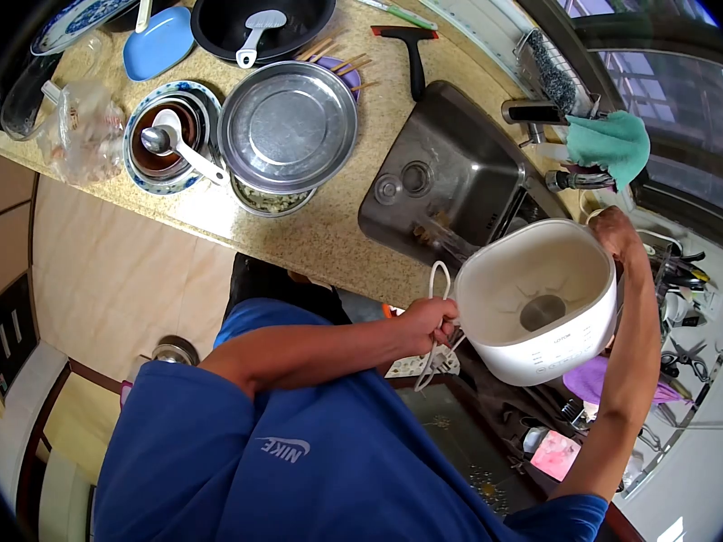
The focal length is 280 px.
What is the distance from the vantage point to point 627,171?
0.219 m

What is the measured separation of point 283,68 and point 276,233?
0.949ft

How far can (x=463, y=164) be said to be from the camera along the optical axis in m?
0.770

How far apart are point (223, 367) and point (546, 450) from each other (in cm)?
85.5

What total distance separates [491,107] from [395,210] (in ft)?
1.260

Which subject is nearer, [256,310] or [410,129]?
[256,310]

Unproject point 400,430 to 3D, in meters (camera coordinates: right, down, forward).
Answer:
(0.043, 0.178, 0.274)

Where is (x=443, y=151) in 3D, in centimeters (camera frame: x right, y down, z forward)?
(23.7, -35.4, 74.7)

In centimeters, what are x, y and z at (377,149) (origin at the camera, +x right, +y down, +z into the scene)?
(2.8, -22.4, 48.1)

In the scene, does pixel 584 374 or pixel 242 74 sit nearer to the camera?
pixel 242 74

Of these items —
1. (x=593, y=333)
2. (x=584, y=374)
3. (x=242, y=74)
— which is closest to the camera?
(x=593, y=333)

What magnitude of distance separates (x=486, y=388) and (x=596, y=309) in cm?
63.3

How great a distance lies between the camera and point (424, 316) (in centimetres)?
36.9

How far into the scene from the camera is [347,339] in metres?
0.325

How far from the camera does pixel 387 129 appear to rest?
0.470 metres

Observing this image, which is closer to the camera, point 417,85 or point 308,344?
point 308,344

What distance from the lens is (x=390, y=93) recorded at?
44.4 centimetres

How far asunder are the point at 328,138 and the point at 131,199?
15.20 inches

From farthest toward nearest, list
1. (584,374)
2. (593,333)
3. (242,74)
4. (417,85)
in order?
1. (584,374)
2. (417,85)
3. (242,74)
4. (593,333)

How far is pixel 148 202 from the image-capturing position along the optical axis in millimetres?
390

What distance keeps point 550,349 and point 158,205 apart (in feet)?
2.172

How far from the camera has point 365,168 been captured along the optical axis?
1.604 ft

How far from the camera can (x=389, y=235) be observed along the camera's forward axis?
780 mm
